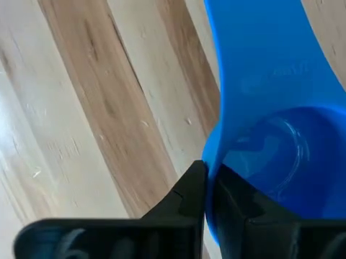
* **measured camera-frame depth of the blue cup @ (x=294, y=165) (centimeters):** 12.5
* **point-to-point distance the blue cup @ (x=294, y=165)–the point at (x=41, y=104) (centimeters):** 16.8
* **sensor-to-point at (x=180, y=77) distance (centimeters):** 14.3
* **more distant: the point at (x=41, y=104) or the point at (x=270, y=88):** point at (x=41, y=104)
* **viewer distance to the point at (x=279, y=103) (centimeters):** 8.9
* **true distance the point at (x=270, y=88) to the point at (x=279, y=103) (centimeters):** 0.7
